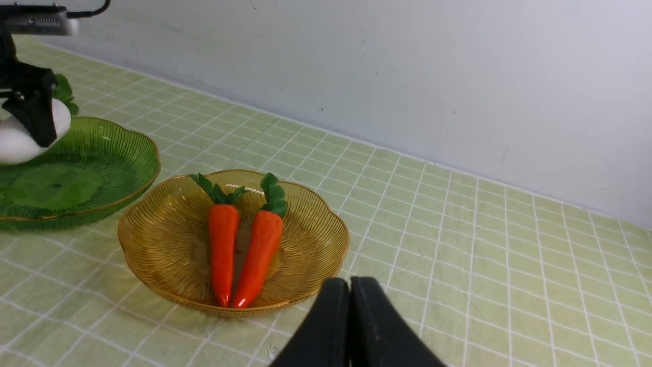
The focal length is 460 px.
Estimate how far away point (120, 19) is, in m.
0.917
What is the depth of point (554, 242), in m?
0.711
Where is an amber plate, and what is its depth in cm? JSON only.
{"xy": [161, 227], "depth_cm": 54.4}
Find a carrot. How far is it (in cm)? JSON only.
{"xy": [268, 219], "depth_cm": 55.1}
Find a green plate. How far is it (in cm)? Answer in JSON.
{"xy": [66, 189], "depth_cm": 59.0}
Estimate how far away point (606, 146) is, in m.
0.759
